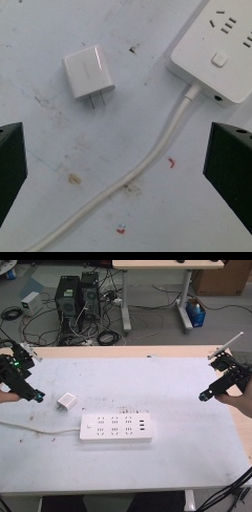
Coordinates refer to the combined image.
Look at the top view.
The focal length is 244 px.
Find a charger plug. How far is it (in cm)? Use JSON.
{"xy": [89, 73], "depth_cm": 25.8}
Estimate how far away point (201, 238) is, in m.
0.261
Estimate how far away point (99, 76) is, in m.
0.257
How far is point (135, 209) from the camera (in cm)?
27.1
